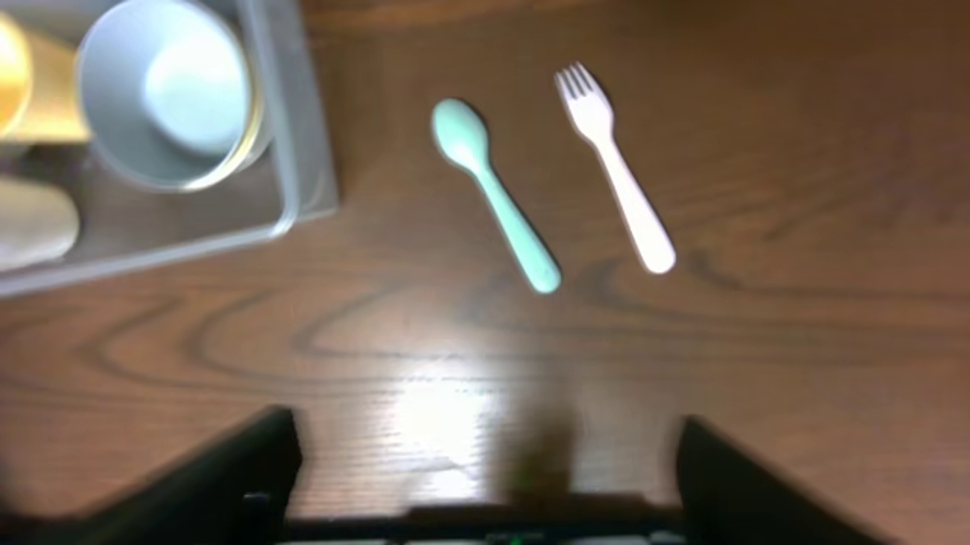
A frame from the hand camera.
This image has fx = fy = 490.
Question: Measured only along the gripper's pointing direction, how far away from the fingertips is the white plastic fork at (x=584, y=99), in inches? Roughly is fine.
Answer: 11 in

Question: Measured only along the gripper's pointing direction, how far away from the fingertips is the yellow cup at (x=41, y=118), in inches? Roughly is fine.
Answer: 10 in

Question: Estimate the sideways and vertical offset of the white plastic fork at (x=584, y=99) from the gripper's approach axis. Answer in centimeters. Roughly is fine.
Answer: 7 cm right / 4 cm up

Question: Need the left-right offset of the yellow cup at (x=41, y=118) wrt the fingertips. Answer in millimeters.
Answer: 280 mm left

